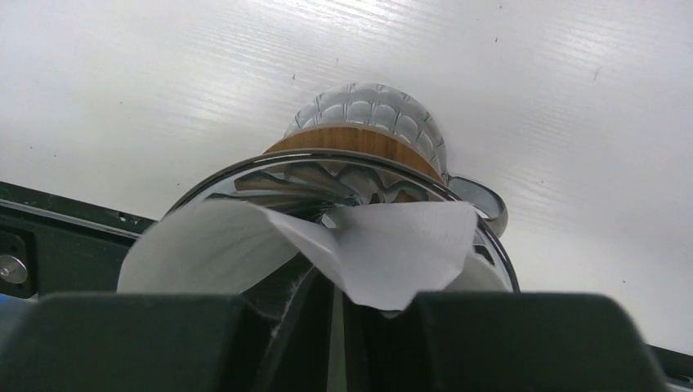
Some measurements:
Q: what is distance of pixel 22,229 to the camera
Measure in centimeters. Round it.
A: 30 centimeters
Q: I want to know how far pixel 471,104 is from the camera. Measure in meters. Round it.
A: 0.23 meters
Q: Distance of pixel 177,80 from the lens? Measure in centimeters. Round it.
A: 24 centimeters
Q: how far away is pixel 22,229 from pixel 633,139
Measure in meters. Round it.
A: 0.47 meters
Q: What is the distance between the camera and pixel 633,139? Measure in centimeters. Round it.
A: 23 centimeters
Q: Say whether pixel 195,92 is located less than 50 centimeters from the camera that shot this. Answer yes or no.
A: yes
